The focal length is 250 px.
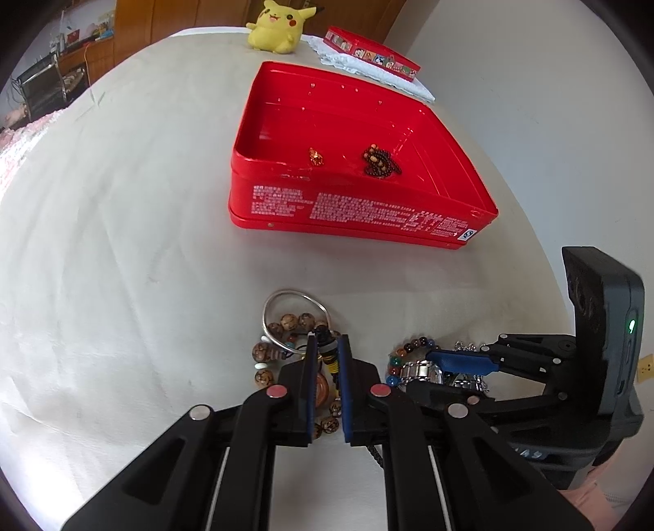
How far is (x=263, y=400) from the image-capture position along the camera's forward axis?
73 mm

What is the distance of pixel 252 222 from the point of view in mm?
180

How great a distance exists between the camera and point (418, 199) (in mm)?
175

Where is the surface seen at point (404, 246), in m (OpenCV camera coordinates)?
(0.074, -0.030, 0.231)

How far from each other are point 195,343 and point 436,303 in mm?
197

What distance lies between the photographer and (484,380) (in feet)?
0.637

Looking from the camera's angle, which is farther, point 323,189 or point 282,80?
point 282,80

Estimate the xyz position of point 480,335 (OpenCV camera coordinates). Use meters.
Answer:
(0.155, 0.059, 0.215)

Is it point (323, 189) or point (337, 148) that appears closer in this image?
point (323, 189)

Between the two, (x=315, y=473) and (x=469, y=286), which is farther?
(x=469, y=286)

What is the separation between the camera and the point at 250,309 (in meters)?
0.159

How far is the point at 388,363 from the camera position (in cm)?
17.3

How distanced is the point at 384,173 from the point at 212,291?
21.6cm

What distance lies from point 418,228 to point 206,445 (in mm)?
217

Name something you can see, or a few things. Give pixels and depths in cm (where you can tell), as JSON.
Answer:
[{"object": "red tin", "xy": [360, 213], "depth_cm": 18.6}, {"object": "small gold charm", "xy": [316, 156], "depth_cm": 23.9}, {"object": "silver bangle", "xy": [294, 315]}, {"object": "cloth-covered desk", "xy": [123, 245], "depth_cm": 14.4}, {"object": "dark bead string", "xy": [380, 162]}]

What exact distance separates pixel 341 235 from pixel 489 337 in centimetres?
18.8

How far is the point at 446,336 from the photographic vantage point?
20.0cm

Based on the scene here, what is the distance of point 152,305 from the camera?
5.38 inches
